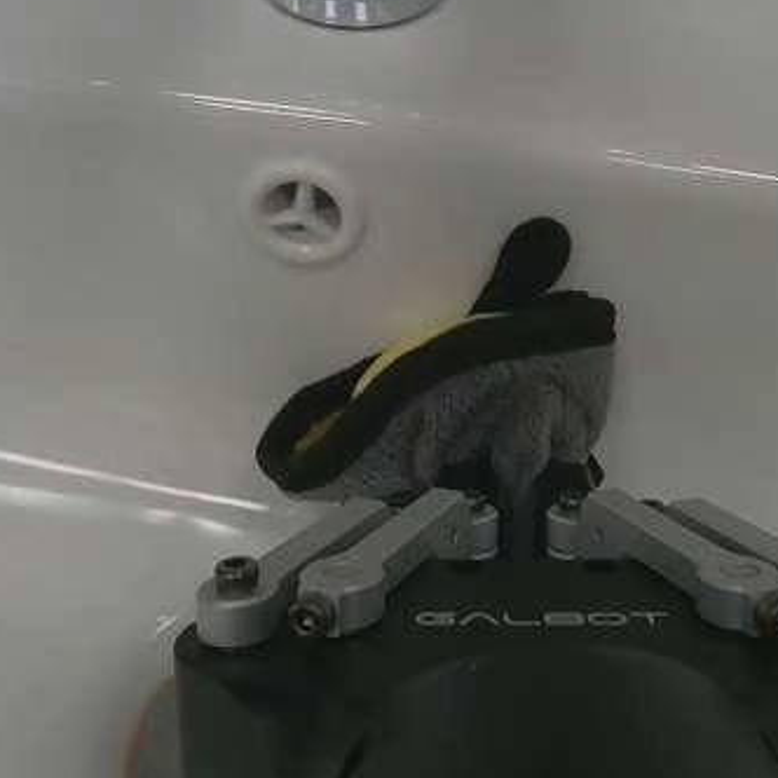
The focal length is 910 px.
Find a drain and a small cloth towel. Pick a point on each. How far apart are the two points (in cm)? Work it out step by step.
Drain: at (301, 209), depth ≈ 21.4 cm
Small cloth towel: at (488, 404), depth ≈ 19.4 cm
Gap across the image ≈ 6.1 cm
Depth gap = 21.4 − 19.4 = 2.0 cm
Total distance = √(gap across the image² + depth gap²) = √(6.1² + 2.0²) = 6.4 cm
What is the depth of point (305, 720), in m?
0.104
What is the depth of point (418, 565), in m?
0.143
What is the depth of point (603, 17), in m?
0.242
